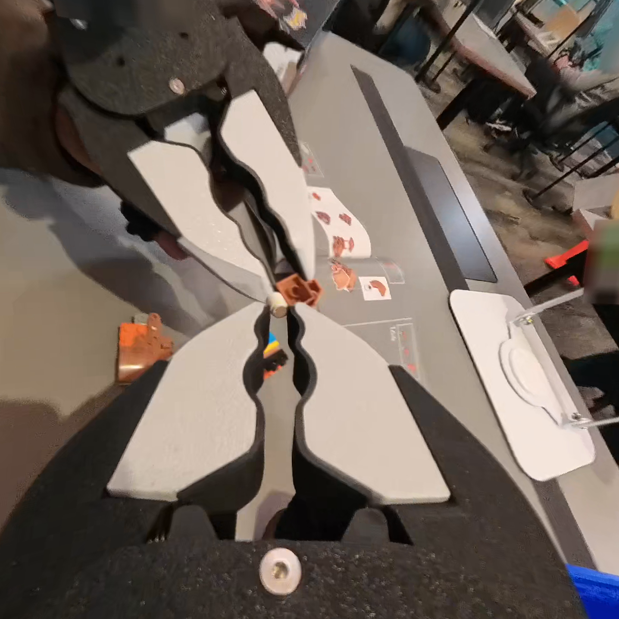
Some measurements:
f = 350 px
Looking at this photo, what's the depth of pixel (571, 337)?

I'd estimate 265.9 centimeters.

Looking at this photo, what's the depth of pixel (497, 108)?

I'd estimate 391.2 centimeters.

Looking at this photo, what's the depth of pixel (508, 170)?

I'd estimate 371.6 centimeters.

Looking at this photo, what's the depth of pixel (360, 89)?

I'd estimate 62.0 centimeters.

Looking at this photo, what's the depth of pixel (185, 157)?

I'd estimate 15.4 centimeters.

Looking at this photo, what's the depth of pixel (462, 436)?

I'd estimate 7.8 centimeters.

